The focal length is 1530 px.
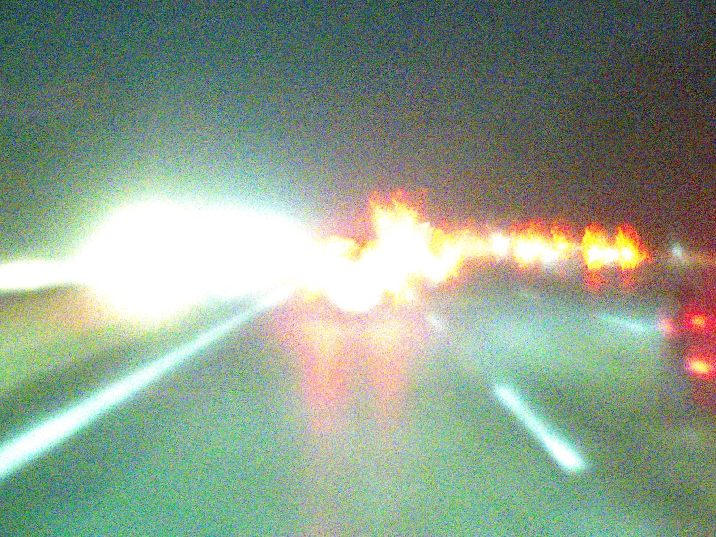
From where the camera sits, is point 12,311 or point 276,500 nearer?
point 276,500

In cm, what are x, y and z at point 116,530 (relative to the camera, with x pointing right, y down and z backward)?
(-132, 142, -837)

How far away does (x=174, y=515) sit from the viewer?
348 inches

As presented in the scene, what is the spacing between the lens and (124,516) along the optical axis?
8.75m

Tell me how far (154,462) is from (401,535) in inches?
127

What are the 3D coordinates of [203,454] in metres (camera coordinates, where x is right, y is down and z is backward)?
(-1.14, 1.36, -11.27)

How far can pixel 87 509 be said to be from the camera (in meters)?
8.88

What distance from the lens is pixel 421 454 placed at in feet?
37.9

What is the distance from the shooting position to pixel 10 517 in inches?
342

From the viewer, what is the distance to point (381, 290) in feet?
93.8

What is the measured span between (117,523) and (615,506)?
9.52ft

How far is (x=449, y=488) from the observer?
394 inches

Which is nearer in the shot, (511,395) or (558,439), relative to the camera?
(558,439)

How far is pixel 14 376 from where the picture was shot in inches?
632

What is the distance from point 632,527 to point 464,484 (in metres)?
1.58

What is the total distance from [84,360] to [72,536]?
38.4ft

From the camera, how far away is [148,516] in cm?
876

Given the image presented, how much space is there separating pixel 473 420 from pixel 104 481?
14.9ft

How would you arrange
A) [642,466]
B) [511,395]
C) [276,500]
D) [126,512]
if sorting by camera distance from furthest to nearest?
1. [511,395]
2. [642,466]
3. [276,500]
4. [126,512]

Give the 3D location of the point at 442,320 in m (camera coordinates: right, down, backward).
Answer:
(1.58, 0.97, -28.84)

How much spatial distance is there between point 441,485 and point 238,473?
4.58 ft

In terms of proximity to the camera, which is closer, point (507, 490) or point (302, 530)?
point (302, 530)

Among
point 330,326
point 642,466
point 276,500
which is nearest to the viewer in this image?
point 276,500
